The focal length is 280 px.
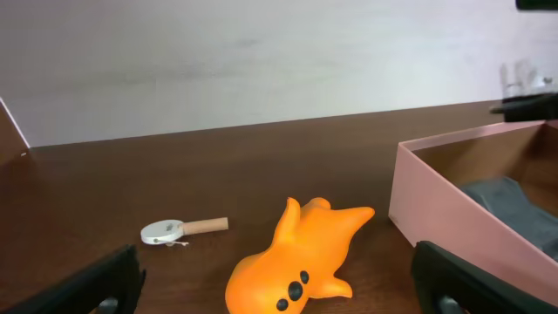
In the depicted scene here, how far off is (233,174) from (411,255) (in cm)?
28.0

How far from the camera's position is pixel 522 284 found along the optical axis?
181mm

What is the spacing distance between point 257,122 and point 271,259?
427mm

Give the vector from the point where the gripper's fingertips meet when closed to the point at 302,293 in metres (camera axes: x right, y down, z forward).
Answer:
(0.018, 0.069, 0.118)

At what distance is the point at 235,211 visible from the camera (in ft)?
1.242

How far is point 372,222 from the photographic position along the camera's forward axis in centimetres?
33.6

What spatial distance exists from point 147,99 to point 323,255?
0.505m

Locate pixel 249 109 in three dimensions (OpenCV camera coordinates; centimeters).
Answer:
(-6.5, -10.3, 60.5)

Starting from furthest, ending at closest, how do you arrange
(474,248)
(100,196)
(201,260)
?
(100,196) > (201,260) > (474,248)

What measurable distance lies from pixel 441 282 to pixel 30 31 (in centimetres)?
72.2

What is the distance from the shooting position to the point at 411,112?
0.601m

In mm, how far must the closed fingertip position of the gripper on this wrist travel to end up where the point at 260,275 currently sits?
133

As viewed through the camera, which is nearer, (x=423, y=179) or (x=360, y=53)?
(x=423, y=179)

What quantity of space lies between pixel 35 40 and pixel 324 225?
0.632m

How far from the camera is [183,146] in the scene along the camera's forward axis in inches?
22.16

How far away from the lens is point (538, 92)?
0.223m

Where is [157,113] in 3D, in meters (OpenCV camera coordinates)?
(-0.262, -0.094, 0.601)

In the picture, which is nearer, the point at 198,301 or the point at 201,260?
the point at 198,301

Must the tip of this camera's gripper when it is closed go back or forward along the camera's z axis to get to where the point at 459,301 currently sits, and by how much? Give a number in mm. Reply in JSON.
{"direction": "back", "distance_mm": 23}

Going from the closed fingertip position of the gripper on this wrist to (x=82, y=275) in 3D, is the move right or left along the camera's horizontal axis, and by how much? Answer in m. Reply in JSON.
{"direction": "left", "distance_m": 0.049}

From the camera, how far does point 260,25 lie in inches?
20.74

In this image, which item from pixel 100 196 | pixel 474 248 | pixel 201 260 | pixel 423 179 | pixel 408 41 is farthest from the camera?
pixel 408 41

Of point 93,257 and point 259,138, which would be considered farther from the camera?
point 259,138

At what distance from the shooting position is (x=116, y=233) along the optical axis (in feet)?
1.186

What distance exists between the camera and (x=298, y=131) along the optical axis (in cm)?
57.3

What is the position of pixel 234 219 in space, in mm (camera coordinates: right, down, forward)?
(-59, 79, 365)

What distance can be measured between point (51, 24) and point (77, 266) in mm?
456
